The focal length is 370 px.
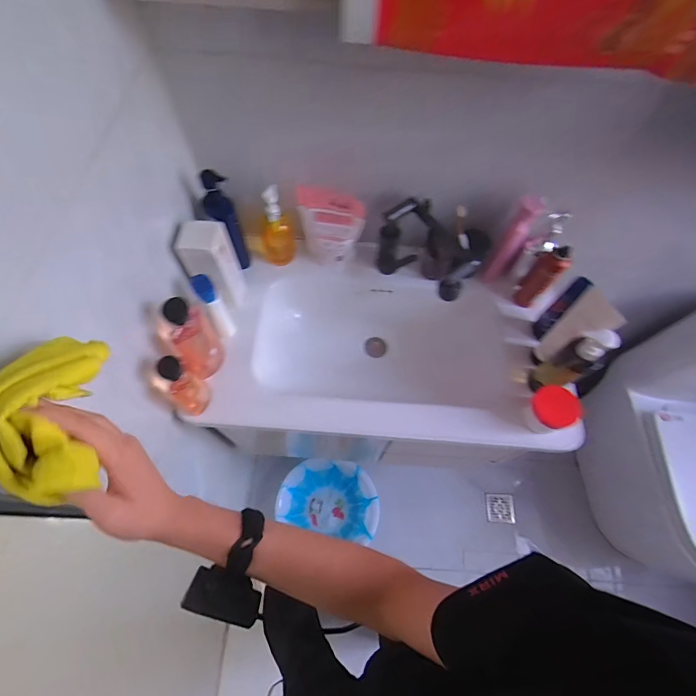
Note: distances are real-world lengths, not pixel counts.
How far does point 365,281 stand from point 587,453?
3.546 feet

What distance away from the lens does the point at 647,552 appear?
50.24 inches

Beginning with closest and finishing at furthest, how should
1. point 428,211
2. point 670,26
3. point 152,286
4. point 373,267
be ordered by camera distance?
1. point 670,26
2. point 152,286
3. point 428,211
4. point 373,267

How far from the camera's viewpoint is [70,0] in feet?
1.298

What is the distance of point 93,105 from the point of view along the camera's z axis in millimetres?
459

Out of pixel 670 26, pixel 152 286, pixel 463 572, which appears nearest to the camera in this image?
pixel 670 26

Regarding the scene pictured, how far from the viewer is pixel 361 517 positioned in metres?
1.334

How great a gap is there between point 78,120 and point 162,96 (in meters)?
0.203

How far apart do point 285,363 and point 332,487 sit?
772 mm

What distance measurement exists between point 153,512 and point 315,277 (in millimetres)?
671

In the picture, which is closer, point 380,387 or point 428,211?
point 428,211

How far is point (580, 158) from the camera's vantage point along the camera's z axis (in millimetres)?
812

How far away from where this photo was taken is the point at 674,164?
20.61 inches

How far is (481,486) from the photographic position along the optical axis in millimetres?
1462

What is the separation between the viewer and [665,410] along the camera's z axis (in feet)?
3.924

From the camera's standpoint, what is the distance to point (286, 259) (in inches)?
34.41

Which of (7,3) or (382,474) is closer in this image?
(7,3)

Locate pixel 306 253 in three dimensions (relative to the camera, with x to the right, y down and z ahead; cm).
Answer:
(-9.8, -22.5, 88.7)

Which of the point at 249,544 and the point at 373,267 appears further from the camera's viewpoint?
the point at 373,267

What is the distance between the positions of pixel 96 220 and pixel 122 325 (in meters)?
0.151

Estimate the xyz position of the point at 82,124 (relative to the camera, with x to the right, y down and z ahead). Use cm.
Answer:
(-31.9, -26.8, 44.9)

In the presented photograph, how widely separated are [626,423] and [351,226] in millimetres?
1095

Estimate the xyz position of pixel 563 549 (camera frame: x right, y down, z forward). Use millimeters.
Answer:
(846, 792, 1465)
